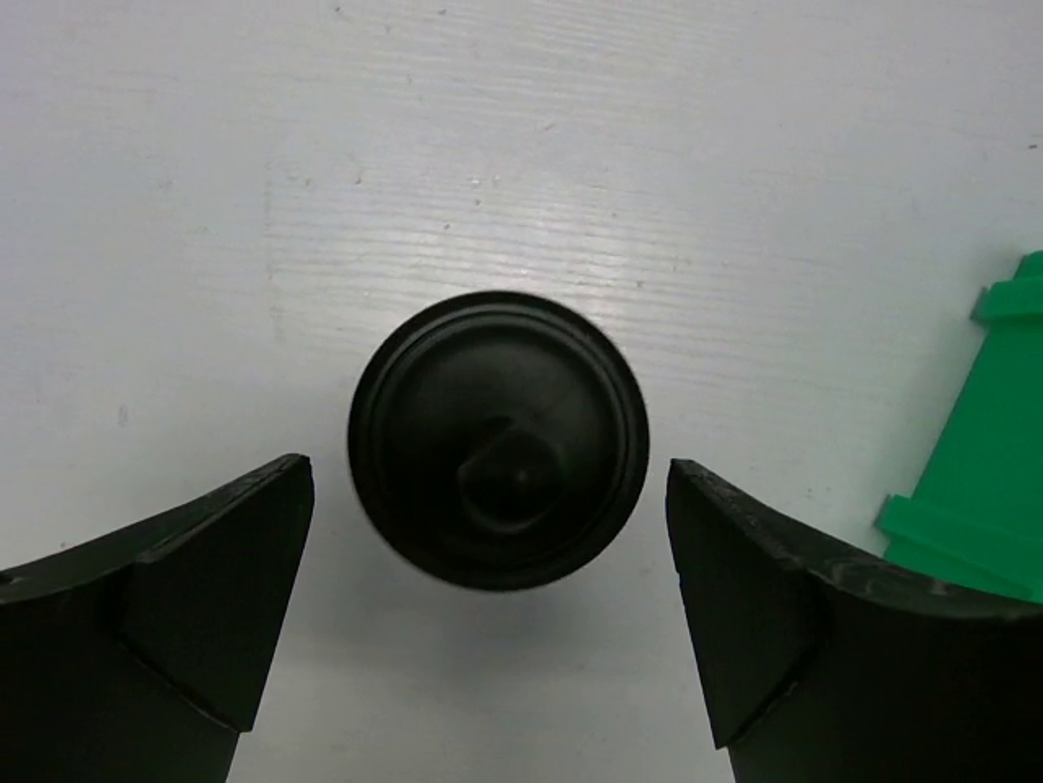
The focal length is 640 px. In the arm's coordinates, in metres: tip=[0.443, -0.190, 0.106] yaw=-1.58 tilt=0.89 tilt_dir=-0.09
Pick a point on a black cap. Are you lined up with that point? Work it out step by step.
Black cap: pixel (497, 424)
Spot straight below the gripper: (486, 469)
Offset right in the picture ≈ 0.000 m
Offset up in the picture ≈ 0.012 m
Picture right, in the arm's axes = (cos(yaw), sin(yaw)) = (cos(-1.58), sin(-1.58)) = (-0.009, -1.000)
Picture up, in the arm's axes = (-sin(yaw), cos(yaw)) = (1.000, -0.009)
Move = offset right * picture right + offset up * picture up = 0.000 * (-0.009, -1.000) + 0.012 * (1.000, -0.009) = (0.012, 0.000) m
New position = tip + move = (0.443, -0.190) + (0.012, 0.000) = (0.455, -0.190) m
Length of the move = sqrt(0.012^2 + 0.000^2) = 0.012 m
Lined up (within 0.02 m)? 0.012 < 0.02, so yes
